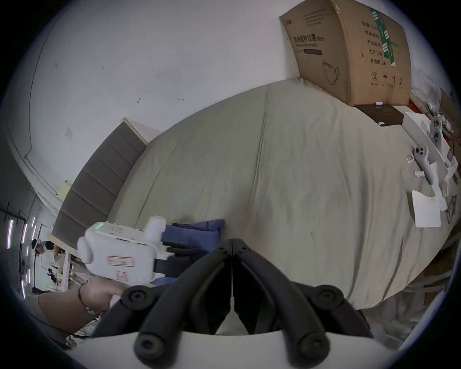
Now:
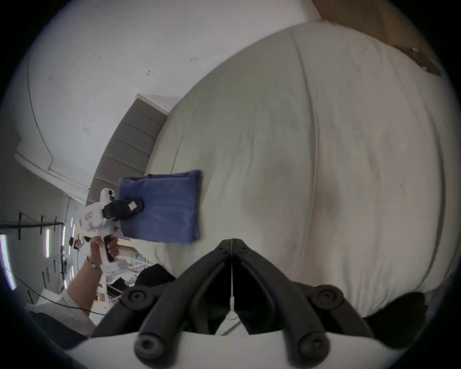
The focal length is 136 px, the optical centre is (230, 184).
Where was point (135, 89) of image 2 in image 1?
[123, 111]
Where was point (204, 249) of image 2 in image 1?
hidden
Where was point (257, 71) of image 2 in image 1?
[228, 130]
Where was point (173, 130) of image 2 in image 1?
[150, 164]
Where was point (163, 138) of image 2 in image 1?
[139, 168]
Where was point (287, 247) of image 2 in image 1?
hidden
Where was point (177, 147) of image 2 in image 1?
[152, 183]
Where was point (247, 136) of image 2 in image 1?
[208, 189]
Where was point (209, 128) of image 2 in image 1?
[180, 174]
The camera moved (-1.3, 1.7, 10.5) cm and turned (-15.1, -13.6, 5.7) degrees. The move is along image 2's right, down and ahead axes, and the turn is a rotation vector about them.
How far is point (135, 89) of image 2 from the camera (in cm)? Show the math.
Match in image 1: (123, 111)
Lens distortion: too large to triangulate
Depth by eye ≈ 82.6 cm
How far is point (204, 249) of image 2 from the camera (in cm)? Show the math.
Match in image 1: hidden, so can't triangulate
Depth by eye ≈ 25.7 cm
